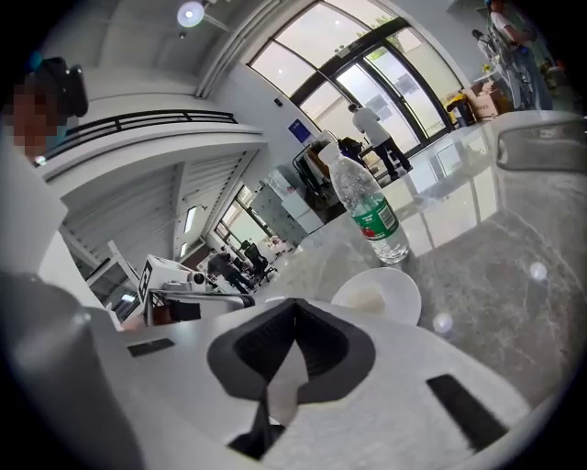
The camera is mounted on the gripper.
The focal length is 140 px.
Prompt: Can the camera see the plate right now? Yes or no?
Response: yes

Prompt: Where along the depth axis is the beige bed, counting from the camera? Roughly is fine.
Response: beige bed not visible

